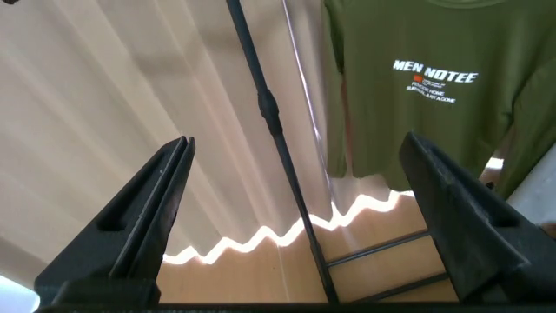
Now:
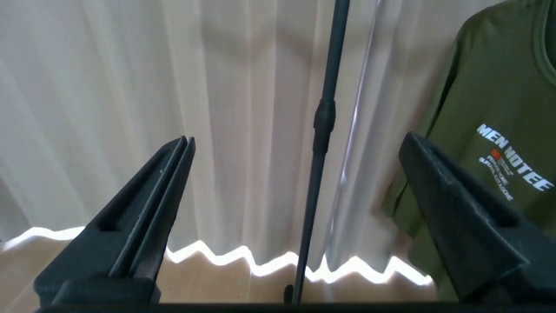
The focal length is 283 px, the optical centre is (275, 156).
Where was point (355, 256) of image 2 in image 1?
[360, 194]
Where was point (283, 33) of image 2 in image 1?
[208, 37]
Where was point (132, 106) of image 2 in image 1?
[110, 152]
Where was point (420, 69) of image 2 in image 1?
hidden
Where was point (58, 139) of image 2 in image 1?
[62, 205]
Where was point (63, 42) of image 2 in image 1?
[24, 123]
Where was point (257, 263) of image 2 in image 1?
[280, 236]
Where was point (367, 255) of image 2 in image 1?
[369, 190]
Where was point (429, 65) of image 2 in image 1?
hidden
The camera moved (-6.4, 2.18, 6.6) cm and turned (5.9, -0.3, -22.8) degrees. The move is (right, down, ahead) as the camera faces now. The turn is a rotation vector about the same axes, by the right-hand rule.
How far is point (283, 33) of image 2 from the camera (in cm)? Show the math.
Same point in image 1: (208, 37)
Lens distortion: small
With the camera's turn undone = (208, 37) rotated by (-5.9, 0.3, 22.8) degrees = (256, 54)
Disparity in x = 256 − 283 = -27 px
Pixels from centre = 256 − 275 = -19 px
Depth = (focal length × move right − pixels from centre × move ahead) / disparity = (283 × (-6.4) − (-19) × 6.6) / (-27) = (-1811.2 − (-125.4)) / (-27) = -1685.8 / (-27) = 62.4 cm
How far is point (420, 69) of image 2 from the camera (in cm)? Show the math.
Same point in image 1: hidden, so can't triangulate
Estimated depth ≈ 63.5 cm
